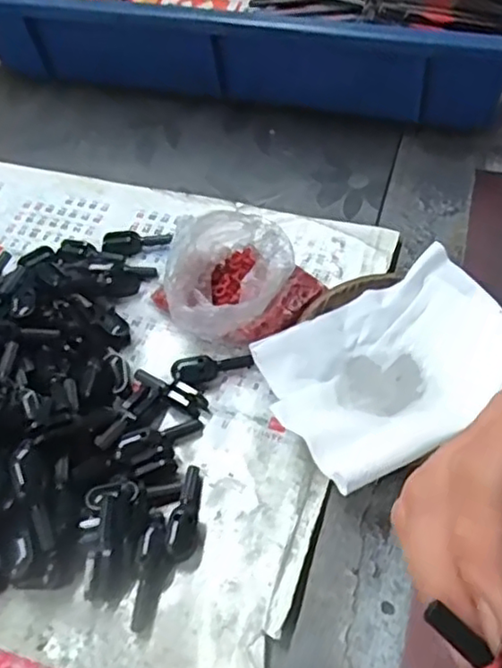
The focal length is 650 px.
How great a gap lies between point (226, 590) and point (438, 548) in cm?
14.3

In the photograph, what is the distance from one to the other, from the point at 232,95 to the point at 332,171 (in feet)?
0.36

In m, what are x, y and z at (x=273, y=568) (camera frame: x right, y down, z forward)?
(0.010, 0.102, 0.288)

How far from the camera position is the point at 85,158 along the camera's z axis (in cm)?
47.9

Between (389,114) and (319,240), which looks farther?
(389,114)

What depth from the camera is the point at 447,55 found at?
382mm

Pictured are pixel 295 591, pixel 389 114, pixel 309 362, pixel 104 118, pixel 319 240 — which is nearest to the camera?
pixel 295 591

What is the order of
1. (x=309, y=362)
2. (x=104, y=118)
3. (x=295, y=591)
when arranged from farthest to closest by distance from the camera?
(x=104, y=118), (x=309, y=362), (x=295, y=591)

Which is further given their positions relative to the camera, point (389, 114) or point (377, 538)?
point (389, 114)

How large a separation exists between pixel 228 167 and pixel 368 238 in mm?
124

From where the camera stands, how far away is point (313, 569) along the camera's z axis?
28.9cm

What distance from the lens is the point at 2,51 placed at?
20.67 inches

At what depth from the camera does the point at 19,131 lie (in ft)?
1.68

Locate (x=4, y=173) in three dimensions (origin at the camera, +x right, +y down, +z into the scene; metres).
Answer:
(-0.176, -0.115, 0.469)

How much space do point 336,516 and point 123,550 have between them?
9.6cm

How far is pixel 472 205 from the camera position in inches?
15.96

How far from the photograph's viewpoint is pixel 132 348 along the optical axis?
371 millimetres

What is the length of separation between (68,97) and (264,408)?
33.8cm

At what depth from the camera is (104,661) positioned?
278mm

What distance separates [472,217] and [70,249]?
0.838 feet

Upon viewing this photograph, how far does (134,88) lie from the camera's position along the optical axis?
51.6 cm

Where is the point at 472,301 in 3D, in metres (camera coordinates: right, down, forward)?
(0.117, -0.017, 0.332)

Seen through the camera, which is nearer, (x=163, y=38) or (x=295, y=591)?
(x=295, y=591)
